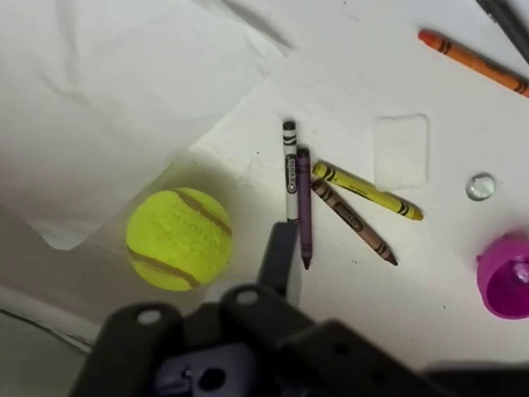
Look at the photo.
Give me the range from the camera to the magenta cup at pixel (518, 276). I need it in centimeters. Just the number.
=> 40.9
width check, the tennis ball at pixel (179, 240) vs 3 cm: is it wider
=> yes
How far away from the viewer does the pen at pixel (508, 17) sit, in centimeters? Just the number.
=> 33.3
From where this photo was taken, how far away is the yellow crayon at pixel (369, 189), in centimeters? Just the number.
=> 37.2
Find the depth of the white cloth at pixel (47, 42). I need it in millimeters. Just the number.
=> 315
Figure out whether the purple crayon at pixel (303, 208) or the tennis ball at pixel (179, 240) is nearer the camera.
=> tennis ball
